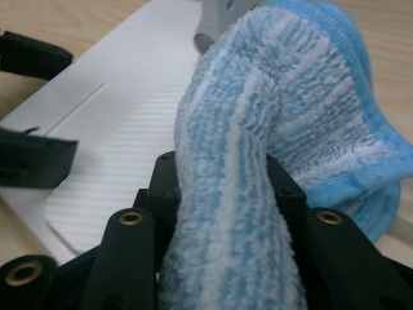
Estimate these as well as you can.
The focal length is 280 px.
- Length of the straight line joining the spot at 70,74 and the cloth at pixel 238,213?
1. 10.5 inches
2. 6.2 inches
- 2.
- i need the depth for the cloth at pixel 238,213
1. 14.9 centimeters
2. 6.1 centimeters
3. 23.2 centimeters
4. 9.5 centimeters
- 2.
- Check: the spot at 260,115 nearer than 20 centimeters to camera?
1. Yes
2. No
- 1.
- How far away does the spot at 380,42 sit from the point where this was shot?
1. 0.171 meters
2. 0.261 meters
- 1.
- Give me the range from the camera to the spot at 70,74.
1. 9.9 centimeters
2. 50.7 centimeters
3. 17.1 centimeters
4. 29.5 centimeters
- 3.
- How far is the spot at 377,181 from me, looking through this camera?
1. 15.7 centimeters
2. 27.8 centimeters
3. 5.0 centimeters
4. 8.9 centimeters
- 4.
